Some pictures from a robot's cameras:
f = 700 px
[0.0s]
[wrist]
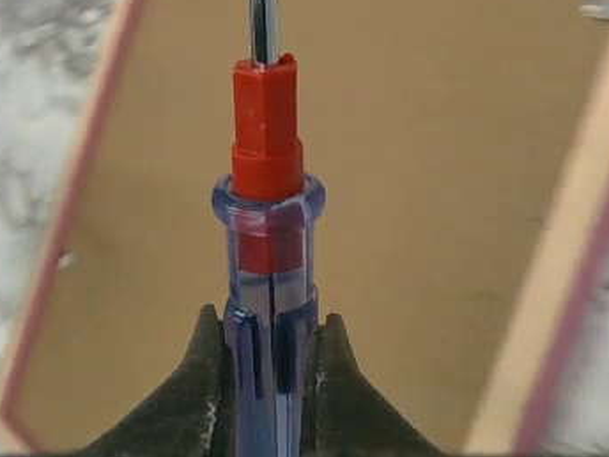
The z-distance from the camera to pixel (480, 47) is 27 centimetres.
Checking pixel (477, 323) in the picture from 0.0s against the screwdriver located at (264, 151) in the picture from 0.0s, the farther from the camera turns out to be pixel (477, 323) in the picture from 0.0s.
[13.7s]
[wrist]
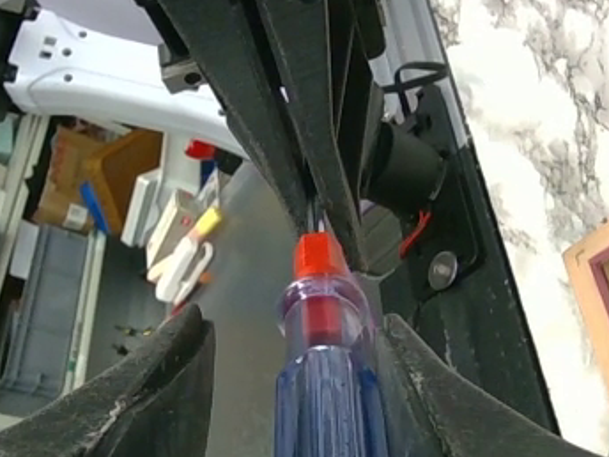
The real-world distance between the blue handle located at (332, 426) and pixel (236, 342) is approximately 69 centimetres.
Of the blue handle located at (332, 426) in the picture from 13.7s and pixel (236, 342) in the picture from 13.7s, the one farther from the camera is pixel (236, 342) in the picture from 13.7s.
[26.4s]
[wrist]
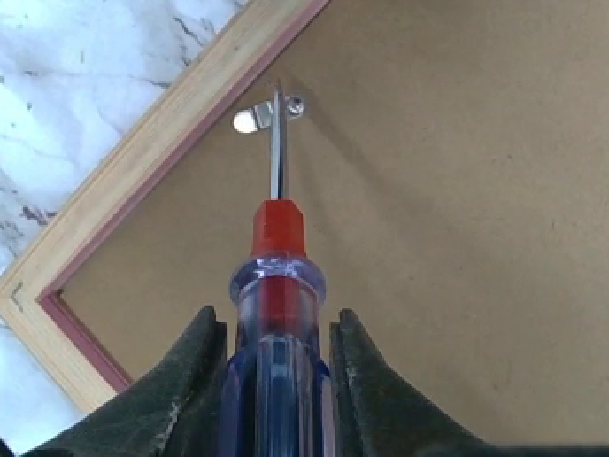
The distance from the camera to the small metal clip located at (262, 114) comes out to 22 centimetres.
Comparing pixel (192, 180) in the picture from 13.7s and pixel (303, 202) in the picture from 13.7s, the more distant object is pixel (192, 180) in the picture from 13.7s.
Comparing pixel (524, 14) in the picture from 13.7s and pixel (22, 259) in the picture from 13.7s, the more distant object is pixel (22, 259) in the picture from 13.7s.
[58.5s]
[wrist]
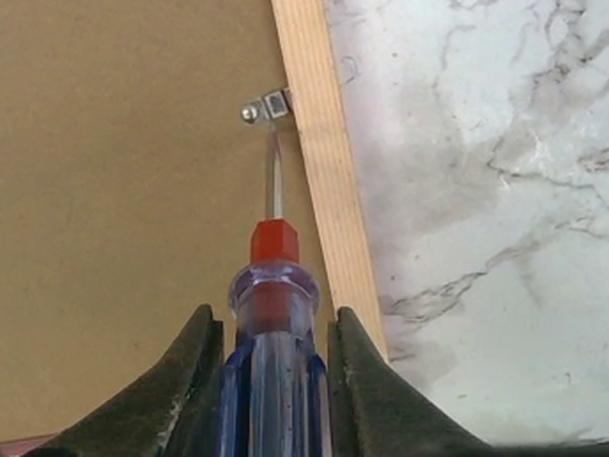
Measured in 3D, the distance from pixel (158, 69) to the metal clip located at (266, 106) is 4 centimetres.
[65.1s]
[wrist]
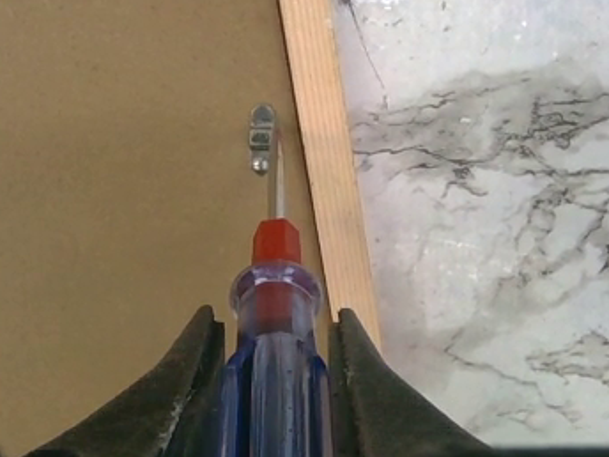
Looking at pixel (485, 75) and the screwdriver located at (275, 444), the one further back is pixel (485, 75).
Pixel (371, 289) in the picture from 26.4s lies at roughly 22 centimetres from the camera.
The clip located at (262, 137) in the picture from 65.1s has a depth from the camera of 23 centimetres.
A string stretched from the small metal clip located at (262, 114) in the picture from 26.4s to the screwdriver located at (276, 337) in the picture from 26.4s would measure 11 centimetres.
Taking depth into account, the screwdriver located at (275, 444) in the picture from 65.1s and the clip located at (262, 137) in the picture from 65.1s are 14 centimetres apart.
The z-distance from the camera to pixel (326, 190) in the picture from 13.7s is 19 centimetres.
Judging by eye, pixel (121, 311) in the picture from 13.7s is 249 centimetres from the camera.
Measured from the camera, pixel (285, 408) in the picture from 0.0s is 14 centimetres away.
